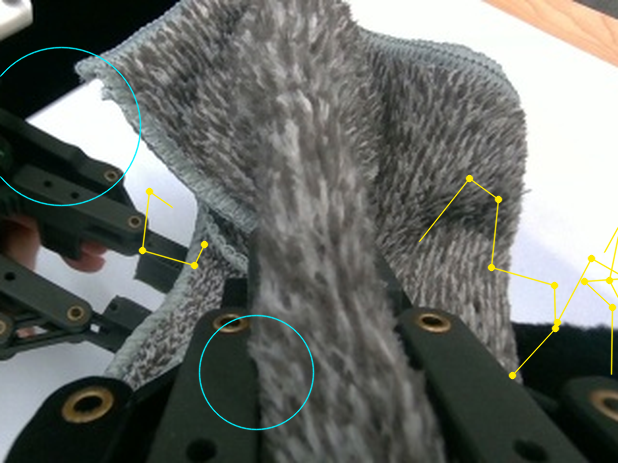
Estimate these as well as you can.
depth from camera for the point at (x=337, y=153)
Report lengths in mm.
around 80mm
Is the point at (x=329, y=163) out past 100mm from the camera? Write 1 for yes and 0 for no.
0
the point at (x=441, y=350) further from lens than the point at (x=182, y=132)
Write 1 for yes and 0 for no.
0
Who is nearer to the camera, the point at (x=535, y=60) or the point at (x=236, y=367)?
the point at (x=236, y=367)
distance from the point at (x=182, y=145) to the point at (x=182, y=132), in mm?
around 4mm
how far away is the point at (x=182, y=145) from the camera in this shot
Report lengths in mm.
around 119mm
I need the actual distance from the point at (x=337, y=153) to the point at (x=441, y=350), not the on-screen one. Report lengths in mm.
around 39mm
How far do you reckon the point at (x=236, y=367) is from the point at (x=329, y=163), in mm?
around 40mm
